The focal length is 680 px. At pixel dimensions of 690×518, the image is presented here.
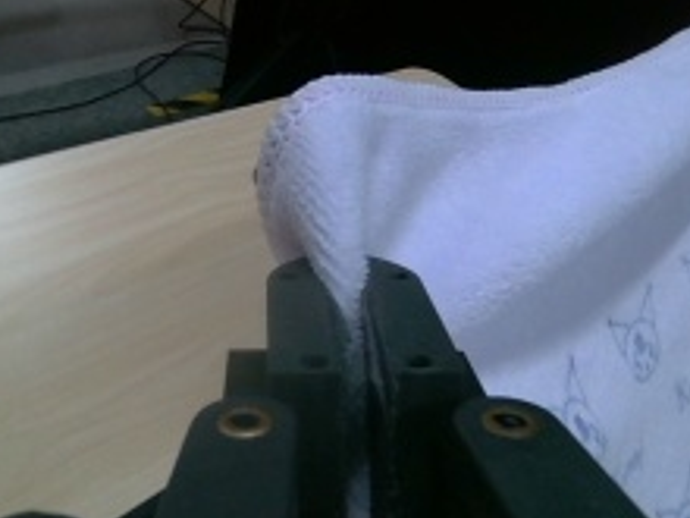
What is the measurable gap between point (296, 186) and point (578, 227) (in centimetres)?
9.0

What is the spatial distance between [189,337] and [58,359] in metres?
0.062

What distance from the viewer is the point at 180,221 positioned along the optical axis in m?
0.383

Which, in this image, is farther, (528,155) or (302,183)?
(528,155)

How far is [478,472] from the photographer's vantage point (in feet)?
0.215

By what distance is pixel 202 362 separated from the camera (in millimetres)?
314

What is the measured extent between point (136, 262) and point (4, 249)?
0.216 feet

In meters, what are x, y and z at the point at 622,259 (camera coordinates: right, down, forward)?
(0.074, 0.000, 0.192)

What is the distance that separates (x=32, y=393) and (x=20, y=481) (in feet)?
0.133

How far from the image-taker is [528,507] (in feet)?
0.196

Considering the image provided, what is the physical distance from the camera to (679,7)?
100.9 cm

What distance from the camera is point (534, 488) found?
6.2 cm

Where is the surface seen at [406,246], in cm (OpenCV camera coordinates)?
(1.3, -0.3, 15.3)

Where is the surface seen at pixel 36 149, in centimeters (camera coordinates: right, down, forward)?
(-65.7, -23.4, 138.9)

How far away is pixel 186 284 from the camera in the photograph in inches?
13.71

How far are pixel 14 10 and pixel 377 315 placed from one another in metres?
2.005

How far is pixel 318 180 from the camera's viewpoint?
0.117 m

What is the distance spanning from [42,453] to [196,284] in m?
0.121

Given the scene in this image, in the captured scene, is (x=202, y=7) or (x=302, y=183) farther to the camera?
(x=202, y=7)

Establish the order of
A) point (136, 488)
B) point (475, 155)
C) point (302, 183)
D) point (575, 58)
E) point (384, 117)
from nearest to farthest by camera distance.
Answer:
point (302, 183), point (384, 117), point (475, 155), point (136, 488), point (575, 58)

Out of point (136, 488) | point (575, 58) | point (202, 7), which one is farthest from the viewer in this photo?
point (202, 7)

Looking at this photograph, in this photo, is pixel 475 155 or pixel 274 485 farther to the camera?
pixel 475 155

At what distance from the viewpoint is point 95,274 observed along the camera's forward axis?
33.4 cm
